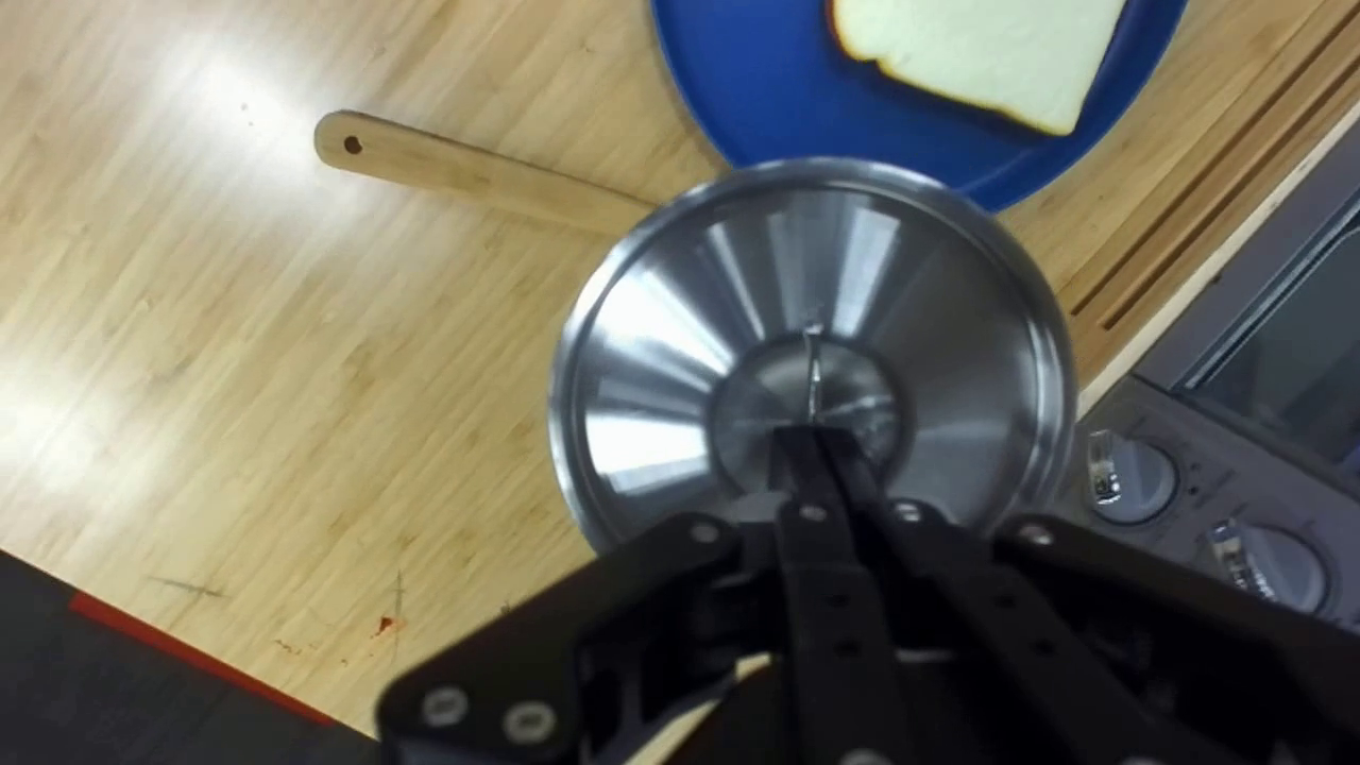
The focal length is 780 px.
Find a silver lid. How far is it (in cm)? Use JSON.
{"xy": [935, 319], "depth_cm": 18.4}
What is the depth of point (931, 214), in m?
0.18
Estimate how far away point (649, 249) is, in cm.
18.6
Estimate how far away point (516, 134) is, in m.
0.35
